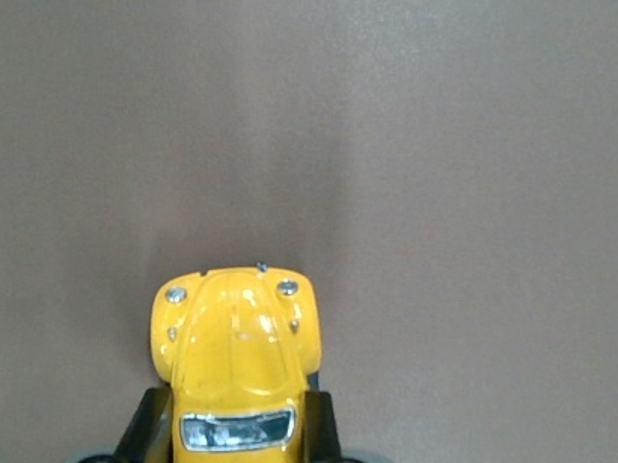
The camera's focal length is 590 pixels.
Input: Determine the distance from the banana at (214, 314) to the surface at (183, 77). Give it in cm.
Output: no banana visible
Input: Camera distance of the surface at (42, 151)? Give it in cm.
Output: 17 centimeters
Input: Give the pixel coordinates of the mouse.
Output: not found
